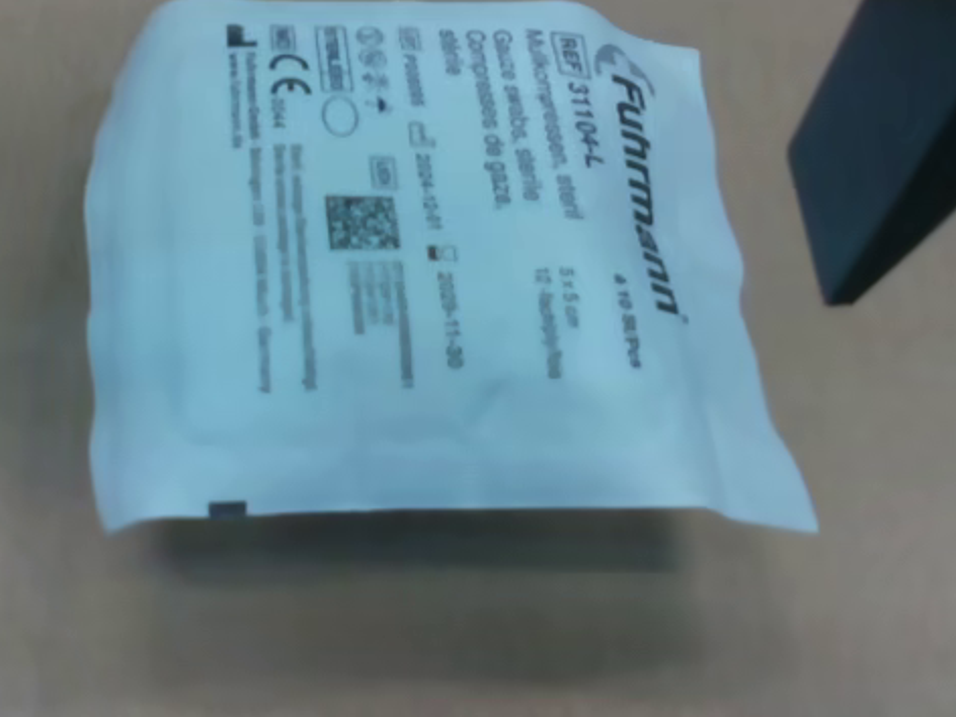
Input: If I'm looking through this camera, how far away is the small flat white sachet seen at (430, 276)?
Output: about 5.6 inches
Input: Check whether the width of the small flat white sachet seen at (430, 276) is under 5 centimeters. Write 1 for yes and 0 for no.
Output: 0
